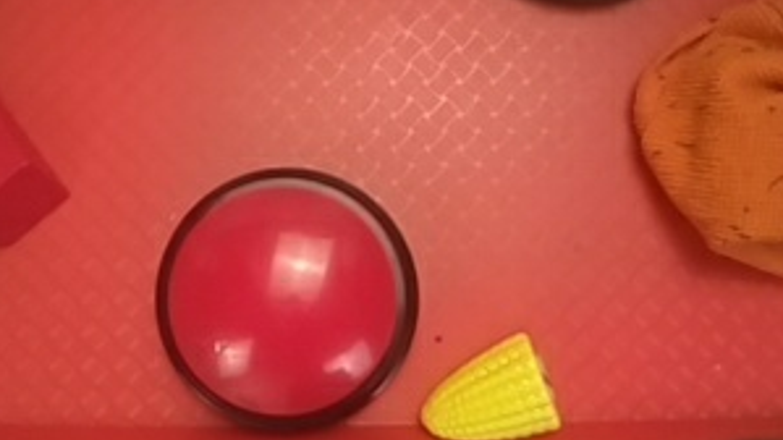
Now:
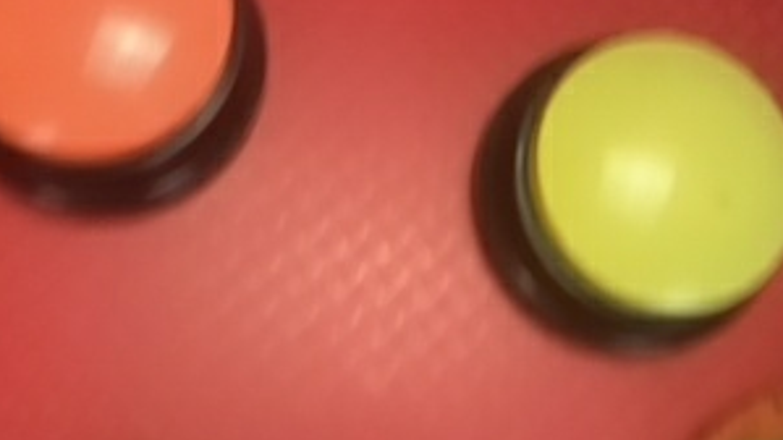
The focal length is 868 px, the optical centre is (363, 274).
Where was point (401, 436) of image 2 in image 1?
[420, 89]
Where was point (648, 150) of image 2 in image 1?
out of view
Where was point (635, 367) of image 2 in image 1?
[599, 18]
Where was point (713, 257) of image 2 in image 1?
out of view
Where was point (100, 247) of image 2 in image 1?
out of view
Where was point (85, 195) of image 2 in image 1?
out of view
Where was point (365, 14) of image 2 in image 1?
out of view
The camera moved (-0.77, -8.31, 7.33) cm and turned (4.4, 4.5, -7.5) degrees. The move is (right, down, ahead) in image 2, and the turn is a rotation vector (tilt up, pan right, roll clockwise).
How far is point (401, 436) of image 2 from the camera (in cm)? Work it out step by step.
Same point in image 1: (420, 89)
Lens distortion: small
With the camera's turn undone = (420, 89) rotated by (-4.4, -4.5, 7.5) degrees = (371, 162)
Disparity in y = 162 - 436 = -274 px
Pixels from centre = 162 - 274 = -112 px
Depth = (focal length · move down - pixels from centre · move ahead) / disparity = (868 · (-8.31) - (-112) · 7.33) / (-274) = (-7213.08 - (-820.96)) / (-274) = -6392.12 / (-274) = 23.3 cm
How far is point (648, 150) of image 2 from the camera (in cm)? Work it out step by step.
Same point in image 1: out of view, so can't triangulate
Depth by eye ≈ 21.2 cm
